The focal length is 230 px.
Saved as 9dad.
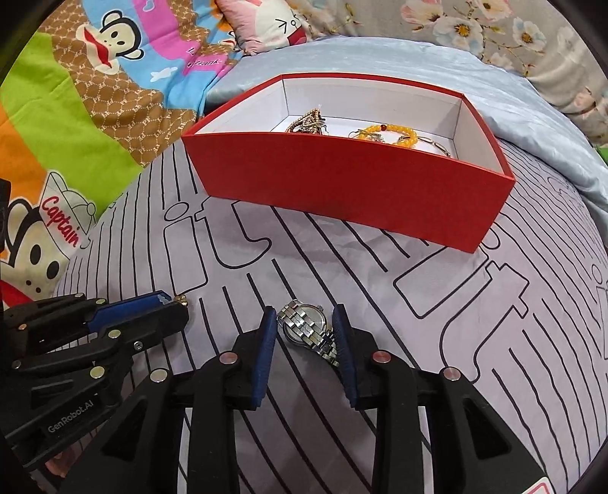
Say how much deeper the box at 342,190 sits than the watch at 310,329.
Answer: 2.3 cm
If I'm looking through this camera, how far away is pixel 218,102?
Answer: 35.5 cm
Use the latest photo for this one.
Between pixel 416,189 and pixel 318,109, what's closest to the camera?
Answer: Pixel 416,189
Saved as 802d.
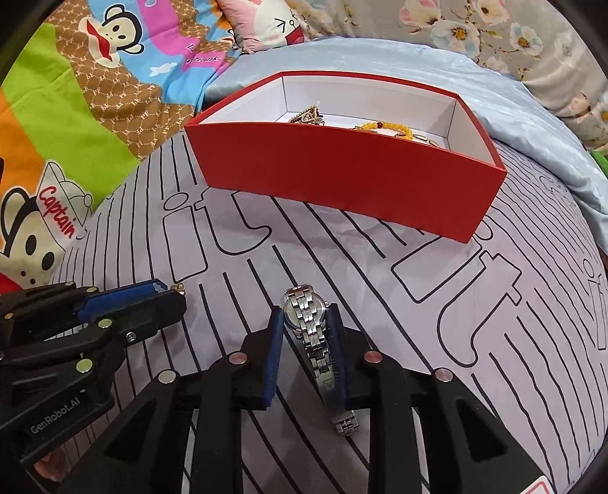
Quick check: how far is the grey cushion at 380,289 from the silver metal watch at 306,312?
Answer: 4.8 cm
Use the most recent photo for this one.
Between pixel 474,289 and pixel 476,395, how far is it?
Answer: 6.8 cm
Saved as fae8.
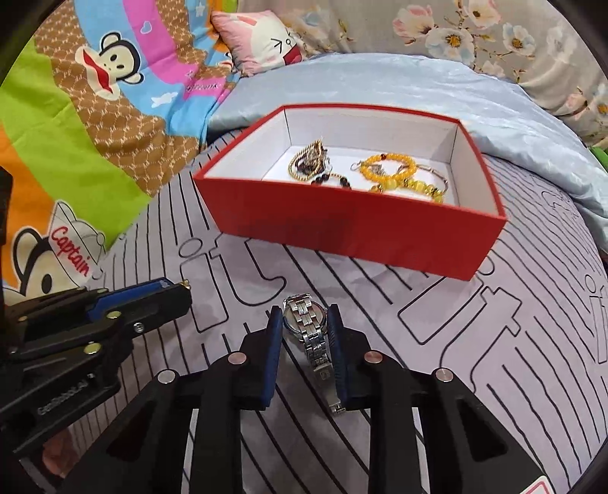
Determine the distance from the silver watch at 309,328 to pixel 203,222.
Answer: 17.2 cm
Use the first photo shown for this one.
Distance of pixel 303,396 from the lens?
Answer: 10.6 cm
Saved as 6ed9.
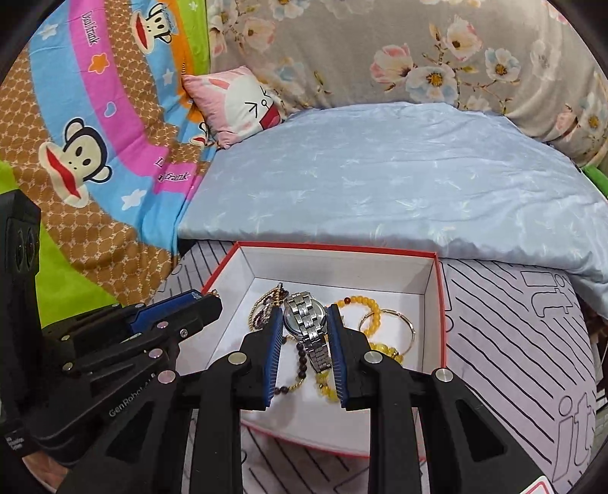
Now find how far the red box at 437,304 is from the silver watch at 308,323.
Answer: 12.2 cm
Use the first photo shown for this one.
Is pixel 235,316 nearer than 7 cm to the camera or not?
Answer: No
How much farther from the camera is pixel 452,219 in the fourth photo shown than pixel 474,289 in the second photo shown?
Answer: 15.0 cm
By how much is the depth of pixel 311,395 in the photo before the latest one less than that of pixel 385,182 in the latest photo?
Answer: 25.2 cm
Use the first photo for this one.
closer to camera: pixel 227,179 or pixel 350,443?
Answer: Pixel 350,443
